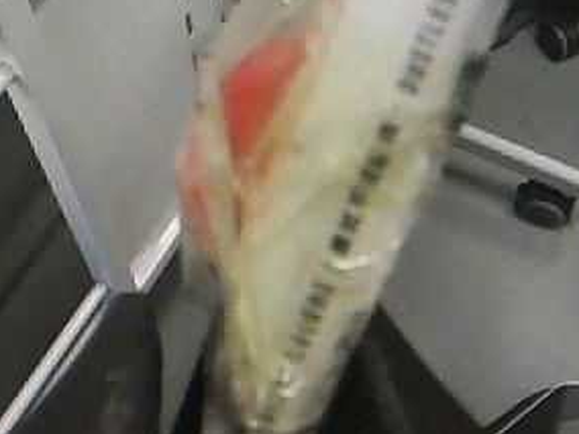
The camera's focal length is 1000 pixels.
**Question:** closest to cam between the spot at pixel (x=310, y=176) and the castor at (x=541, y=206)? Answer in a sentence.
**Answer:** Looking at the spot at pixel (x=310, y=176) and the castor at (x=541, y=206), the camera sits closer to the spot at pixel (x=310, y=176).

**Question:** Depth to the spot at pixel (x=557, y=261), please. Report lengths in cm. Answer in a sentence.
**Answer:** From the viewpoint of this photo, the spot at pixel (x=557, y=261) is 126.2 centimeters away.

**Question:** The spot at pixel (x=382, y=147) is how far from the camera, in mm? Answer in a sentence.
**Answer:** Seen from the camera, the spot at pixel (x=382, y=147) lies at a depth of 85 millimeters.

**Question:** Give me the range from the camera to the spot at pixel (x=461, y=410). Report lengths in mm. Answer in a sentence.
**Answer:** Along the camera's viewing axis, the spot at pixel (x=461, y=410) is 91 millimeters out.

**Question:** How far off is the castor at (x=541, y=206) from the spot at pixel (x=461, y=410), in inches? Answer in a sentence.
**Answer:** The distance separating the spot at pixel (x=461, y=410) and the castor at (x=541, y=206) is roughly 46.9 inches.

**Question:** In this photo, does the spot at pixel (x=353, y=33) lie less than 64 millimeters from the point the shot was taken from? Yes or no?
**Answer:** no

